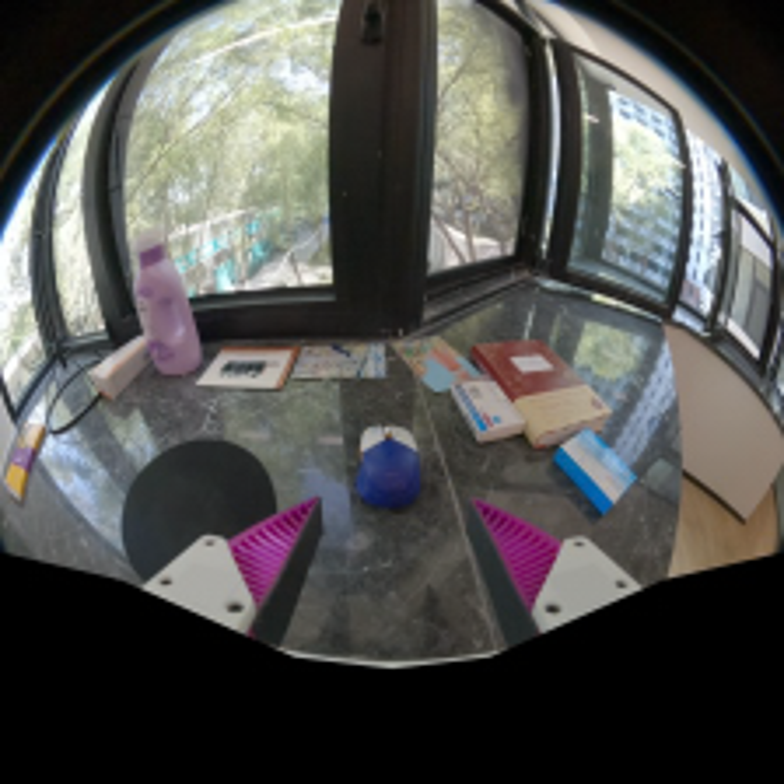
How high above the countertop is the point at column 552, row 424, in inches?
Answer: 1.2
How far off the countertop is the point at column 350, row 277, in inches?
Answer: 5.0
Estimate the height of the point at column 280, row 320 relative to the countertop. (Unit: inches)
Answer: 1.9
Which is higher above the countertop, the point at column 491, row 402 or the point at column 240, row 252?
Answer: point at column 240, row 252
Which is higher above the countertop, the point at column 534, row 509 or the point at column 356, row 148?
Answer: point at column 356, row 148
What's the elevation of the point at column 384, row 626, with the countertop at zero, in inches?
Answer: 0.0
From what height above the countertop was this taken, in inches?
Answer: 10.9
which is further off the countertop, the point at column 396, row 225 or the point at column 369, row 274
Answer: point at column 396, row 225
